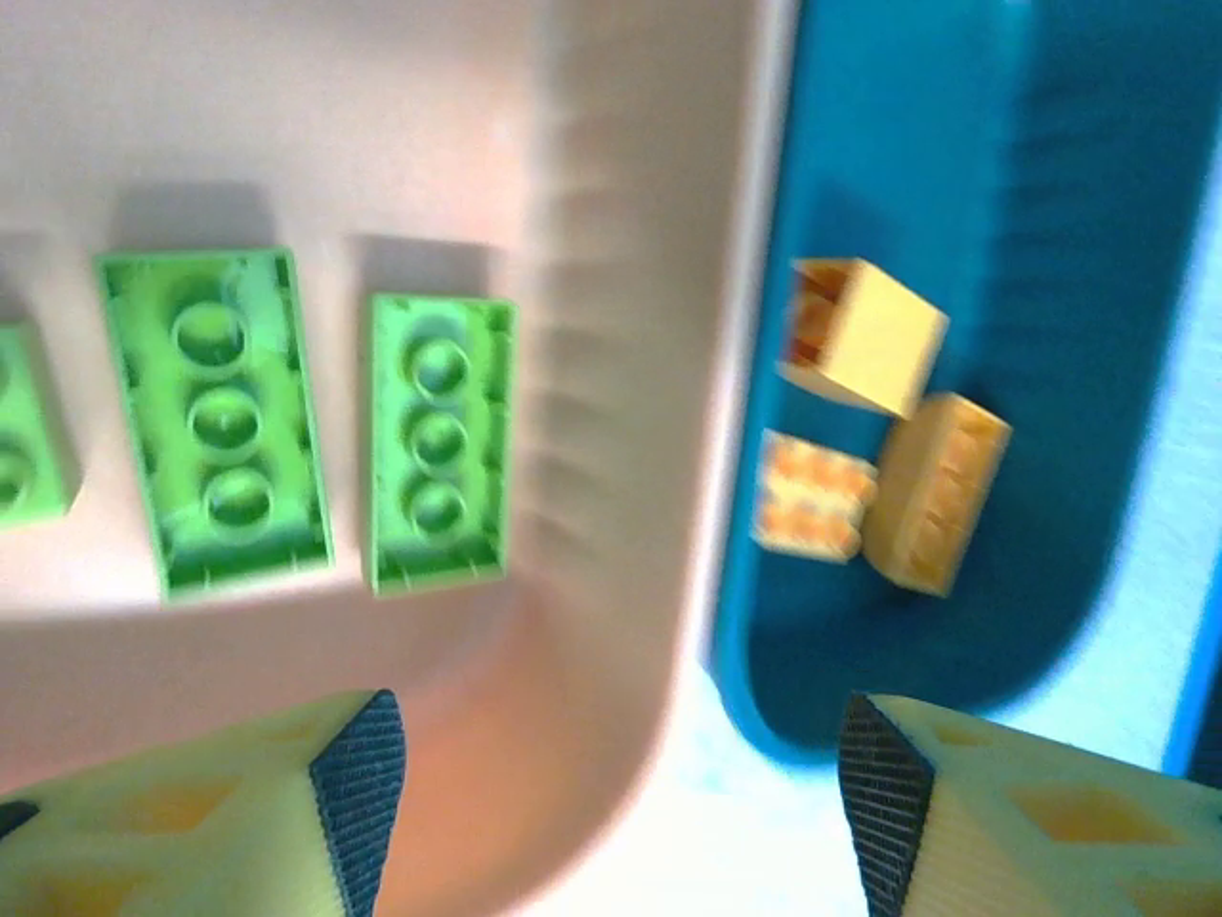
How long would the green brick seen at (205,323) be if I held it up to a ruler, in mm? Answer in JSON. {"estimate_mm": 63}
